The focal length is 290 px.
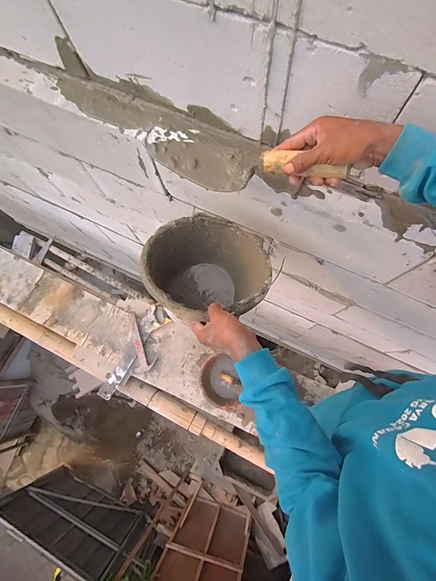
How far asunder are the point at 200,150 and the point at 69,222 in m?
1.496

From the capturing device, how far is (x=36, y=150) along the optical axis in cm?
90.9

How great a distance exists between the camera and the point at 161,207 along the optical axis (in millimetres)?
885

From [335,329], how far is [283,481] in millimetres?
983

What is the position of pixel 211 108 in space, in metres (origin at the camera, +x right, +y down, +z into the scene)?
(-0.012, -0.343, 0.553)

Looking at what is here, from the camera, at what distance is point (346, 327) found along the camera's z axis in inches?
44.85

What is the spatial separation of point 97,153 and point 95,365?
0.999 meters

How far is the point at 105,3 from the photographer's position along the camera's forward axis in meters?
0.453

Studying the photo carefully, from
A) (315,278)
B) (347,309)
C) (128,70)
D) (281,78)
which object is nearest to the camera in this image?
(281,78)

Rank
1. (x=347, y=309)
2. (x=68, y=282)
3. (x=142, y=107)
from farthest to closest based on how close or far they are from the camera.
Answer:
(x=68, y=282) → (x=347, y=309) → (x=142, y=107)

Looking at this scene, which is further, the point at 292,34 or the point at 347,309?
the point at 347,309

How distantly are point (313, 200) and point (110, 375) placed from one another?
1224 millimetres

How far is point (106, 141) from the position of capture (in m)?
0.675

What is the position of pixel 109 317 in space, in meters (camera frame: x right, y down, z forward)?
(-0.522, 0.133, 1.426)

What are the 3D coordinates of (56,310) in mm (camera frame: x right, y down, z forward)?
(-795, 99, 1472)

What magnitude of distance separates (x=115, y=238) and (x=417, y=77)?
1.450 metres

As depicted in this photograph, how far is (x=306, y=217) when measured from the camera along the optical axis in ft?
1.912

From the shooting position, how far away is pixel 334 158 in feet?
1.176

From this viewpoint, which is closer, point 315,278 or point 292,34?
point 292,34

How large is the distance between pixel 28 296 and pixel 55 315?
0.155 m

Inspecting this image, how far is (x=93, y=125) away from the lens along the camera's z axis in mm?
639

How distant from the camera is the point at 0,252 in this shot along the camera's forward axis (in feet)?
5.022

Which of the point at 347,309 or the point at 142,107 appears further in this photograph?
the point at 347,309
